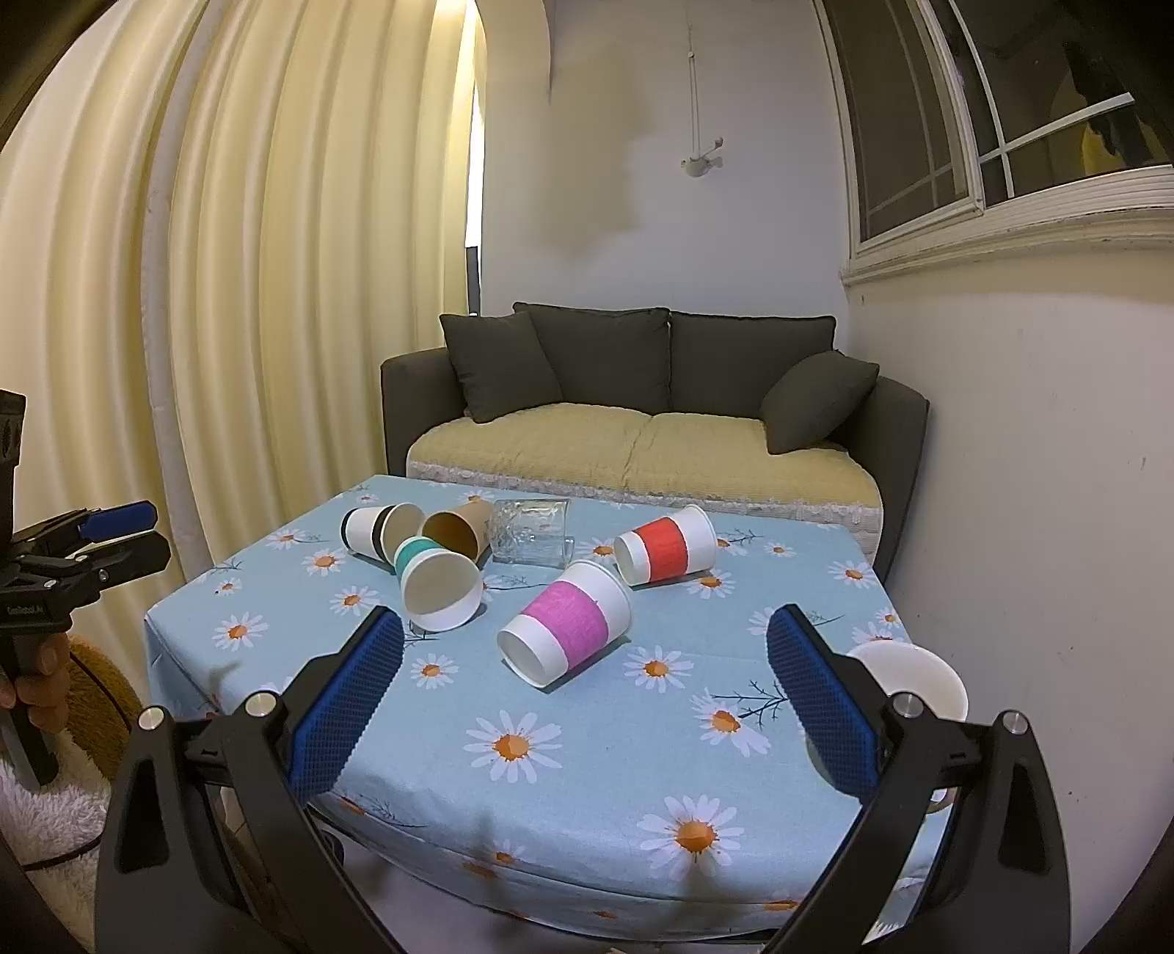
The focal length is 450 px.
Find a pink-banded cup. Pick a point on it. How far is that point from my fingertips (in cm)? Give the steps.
Where the fingertips would meet: pixel (585, 611), depth ≈ 12.9 cm
Pink-banded cup: pixel (569, 624), depth ≈ 31.8 cm
Ahead = object depth - fingertip depth = 31.8 - 12.9 = 18.9 cm
Right of the fingertips ≈ -1.1 cm
Down from the fingertips ≈ 6.3 cm
Total distance = sqrt(ahead^2 + right^2 + down^2) = sqrt(18.9^2 + (-1.1)^2 + 6.3^2) = 20.0 cm
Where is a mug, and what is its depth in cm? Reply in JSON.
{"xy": [913, 679], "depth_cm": 22.1}
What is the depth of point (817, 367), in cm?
104.2
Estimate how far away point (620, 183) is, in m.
1.37
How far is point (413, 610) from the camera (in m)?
0.36
